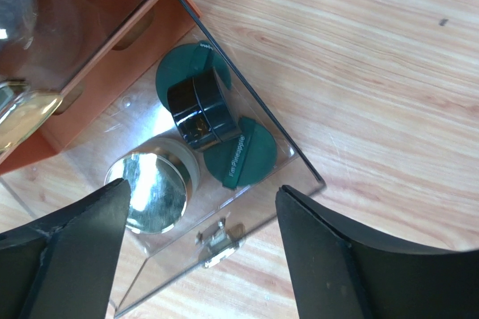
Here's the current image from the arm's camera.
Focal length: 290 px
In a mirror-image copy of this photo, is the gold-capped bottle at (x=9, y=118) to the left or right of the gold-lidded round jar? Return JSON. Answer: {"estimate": "right"}
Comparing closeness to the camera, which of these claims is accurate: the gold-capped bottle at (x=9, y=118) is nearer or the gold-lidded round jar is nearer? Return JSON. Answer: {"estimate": "the gold-capped bottle is nearer"}
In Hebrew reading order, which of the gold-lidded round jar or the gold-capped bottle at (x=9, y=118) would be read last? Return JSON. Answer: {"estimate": "the gold-capped bottle"}
